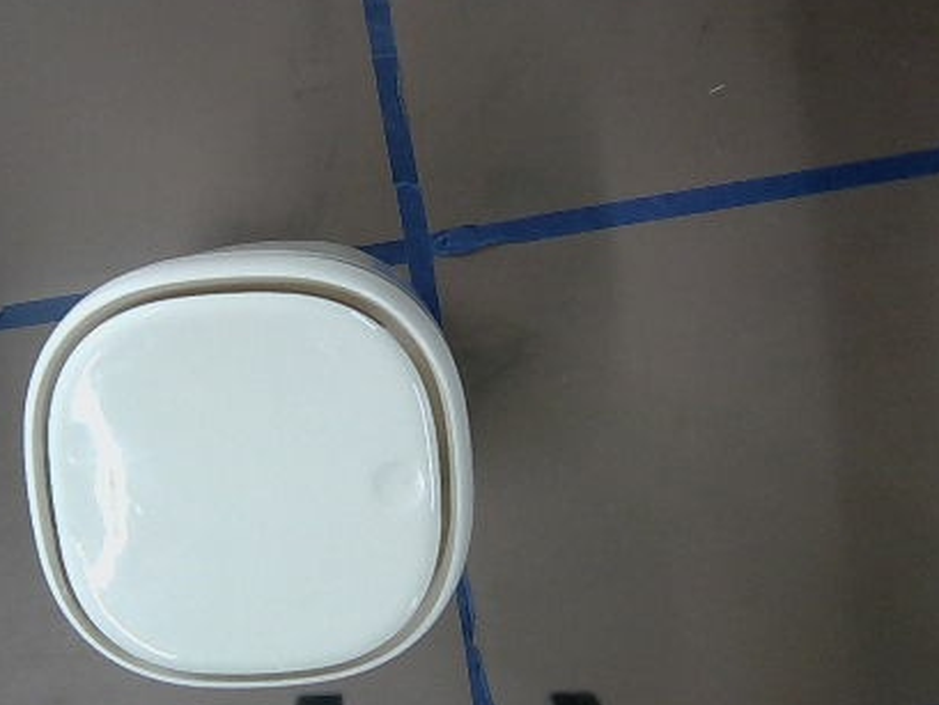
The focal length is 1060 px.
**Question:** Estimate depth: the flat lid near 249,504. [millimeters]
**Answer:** 308 millimeters.

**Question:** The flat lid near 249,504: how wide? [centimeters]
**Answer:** 13.1 centimeters.

